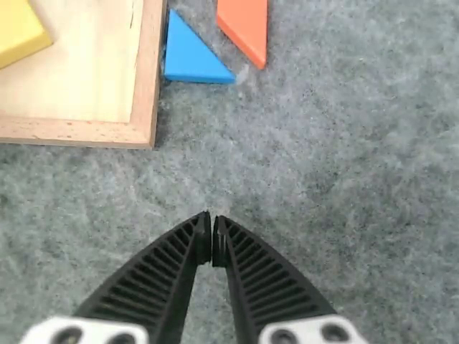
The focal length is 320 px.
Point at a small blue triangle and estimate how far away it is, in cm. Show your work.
Pixel: (191, 62)
Endpoints: (166, 78), (204, 44)
Span in the image = sqrt((204 - 166)^2 + (78 - 44)^2) = 51 px
Actual span ≈ 2.5 cm
Distance = focal length * actual span / span in the image = 320 * 2.5 / 51 = 15.7 cm
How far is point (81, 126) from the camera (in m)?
0.145
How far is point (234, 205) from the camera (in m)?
0.148
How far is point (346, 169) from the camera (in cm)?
15.6
